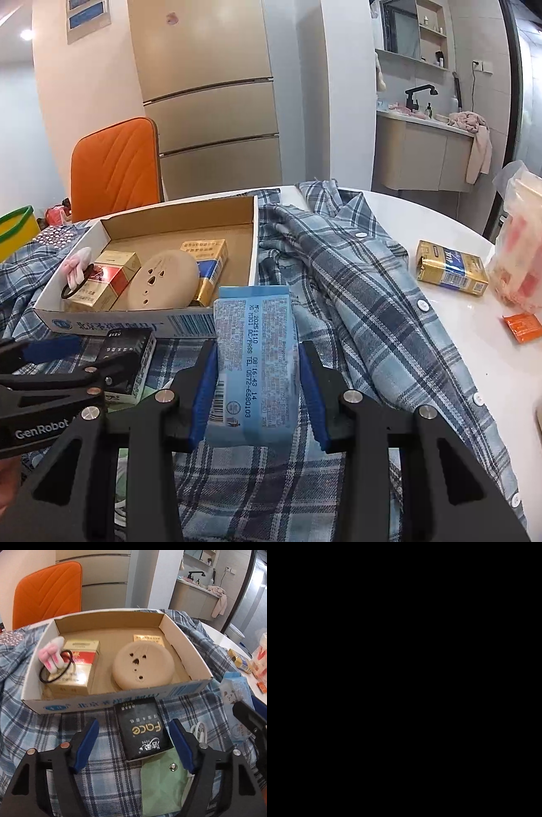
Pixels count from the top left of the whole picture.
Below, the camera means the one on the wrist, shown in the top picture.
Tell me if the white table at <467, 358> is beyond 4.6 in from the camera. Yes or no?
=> Yes.
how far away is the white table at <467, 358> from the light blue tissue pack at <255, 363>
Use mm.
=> About 190 mm.
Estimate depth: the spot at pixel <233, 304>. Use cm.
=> About 12.8 cm.
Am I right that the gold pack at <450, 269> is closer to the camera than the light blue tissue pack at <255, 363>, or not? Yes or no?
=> No.
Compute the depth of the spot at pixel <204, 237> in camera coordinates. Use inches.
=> About 12.6 in.
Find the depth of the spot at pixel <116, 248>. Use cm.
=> About 32.2 cm.
